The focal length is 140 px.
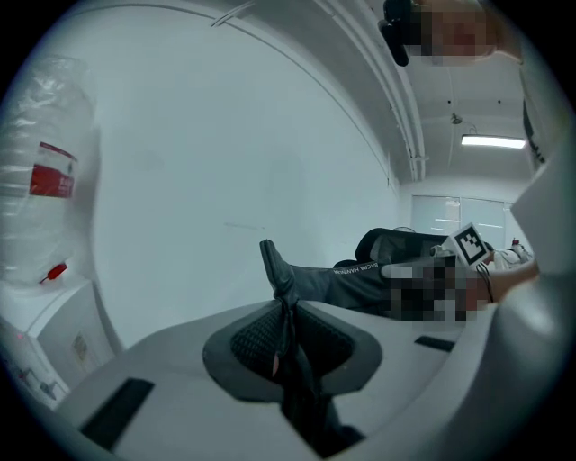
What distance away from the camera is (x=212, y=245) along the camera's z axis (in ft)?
1.436

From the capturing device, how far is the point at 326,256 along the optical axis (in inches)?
33.71

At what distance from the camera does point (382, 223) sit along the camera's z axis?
1.652 m

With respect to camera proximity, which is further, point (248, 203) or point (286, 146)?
point (286, 146)

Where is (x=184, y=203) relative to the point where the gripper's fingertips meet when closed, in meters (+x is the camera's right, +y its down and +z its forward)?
(-0.333, -0.141, 0.259)

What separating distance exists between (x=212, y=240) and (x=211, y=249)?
3.2 centimetres

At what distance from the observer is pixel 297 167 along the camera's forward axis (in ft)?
2.111

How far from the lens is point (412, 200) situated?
2391 millimetres

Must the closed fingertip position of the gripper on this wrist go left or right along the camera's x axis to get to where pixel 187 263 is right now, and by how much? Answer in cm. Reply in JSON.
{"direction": "left", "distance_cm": 33.8}

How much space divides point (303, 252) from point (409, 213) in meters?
3.196

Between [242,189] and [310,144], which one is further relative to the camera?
[310,144]

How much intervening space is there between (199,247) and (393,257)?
0.668m

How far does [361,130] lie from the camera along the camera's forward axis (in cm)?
113.7

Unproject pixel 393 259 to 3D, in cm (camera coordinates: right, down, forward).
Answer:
(37.1, 9.9, 39.8)

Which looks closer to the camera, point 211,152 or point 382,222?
point 211,152

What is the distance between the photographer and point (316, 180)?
73.8 centimetres

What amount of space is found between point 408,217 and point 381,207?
1.702m

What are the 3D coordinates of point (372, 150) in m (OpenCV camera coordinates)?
(1.011, -0.964, 1.327)

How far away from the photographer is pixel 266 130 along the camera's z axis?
1.691ft

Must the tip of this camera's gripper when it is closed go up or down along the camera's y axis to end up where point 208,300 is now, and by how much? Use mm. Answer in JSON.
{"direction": "down", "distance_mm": 202}

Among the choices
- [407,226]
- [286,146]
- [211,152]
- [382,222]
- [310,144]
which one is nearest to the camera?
[211,152]

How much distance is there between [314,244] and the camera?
2.523ft

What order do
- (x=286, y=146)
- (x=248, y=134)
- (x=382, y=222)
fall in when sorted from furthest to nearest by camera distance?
(x=382, y=222) → (x=286, y=146) → (x=248, y=134)

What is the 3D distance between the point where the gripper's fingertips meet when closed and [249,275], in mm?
472

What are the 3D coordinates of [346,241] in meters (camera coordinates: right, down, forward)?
(0.460, 0.080, 1.013)

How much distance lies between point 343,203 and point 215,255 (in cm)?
88.1

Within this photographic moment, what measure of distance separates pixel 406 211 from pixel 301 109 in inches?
125.92
